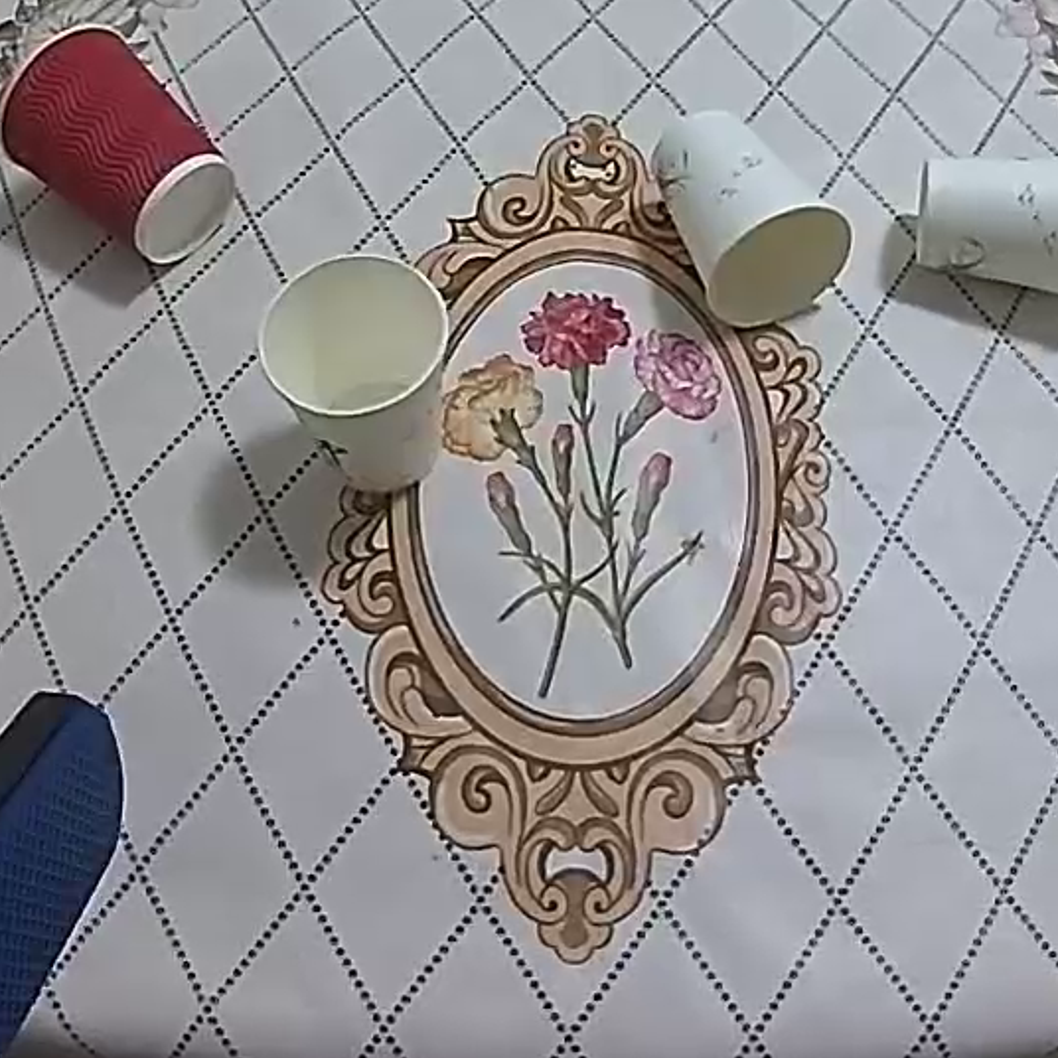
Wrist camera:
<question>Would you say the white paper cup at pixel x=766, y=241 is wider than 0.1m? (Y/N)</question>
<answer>N.</answer>
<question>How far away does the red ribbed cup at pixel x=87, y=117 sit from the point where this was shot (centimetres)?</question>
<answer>53.9cm.</answer>
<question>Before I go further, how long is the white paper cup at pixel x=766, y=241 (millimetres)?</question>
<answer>103mm.</answer>
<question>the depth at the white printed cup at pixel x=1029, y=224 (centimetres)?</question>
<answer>54.9cm.</answer>
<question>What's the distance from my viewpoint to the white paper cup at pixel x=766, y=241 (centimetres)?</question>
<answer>53.2cm.</answer>
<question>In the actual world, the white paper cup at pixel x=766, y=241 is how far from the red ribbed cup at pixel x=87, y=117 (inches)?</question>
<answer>12.9in.</answer>
